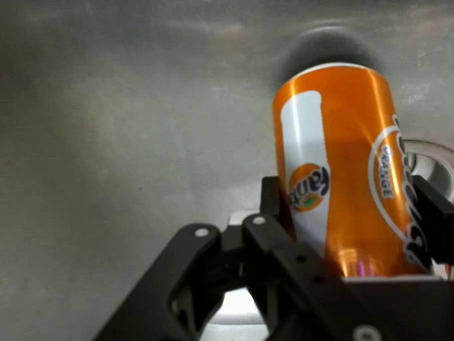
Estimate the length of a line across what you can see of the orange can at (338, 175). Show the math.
Real size ≈ 5.0 cm
Opposite edges: (282, 188), (404, 162)
Apparent size = √((404 − 282)² + (188 − 162)²) = 125 px
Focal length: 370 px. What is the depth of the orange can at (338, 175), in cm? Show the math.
Distance = focal length × real size ÷ apparent size = 370 × 5.0 ÷ 125 = 14.8 cm
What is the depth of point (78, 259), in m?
0.177
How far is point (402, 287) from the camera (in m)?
0.092
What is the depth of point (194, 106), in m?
0.188
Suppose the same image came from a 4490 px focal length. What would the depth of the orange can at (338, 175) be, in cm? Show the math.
Distance = focal length × real size ÷ apparent size = 4490 × 5.0 ÷ 125 = 179.6 cm
